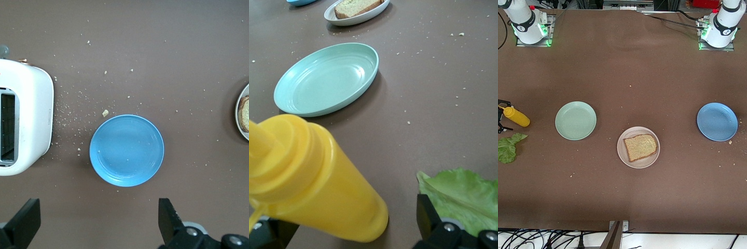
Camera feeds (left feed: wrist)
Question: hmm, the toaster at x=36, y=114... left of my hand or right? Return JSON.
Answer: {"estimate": "left"}

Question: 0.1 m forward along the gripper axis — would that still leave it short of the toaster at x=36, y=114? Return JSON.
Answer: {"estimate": true}

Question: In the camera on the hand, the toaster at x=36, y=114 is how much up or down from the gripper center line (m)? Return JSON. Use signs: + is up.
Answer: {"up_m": 0.065}

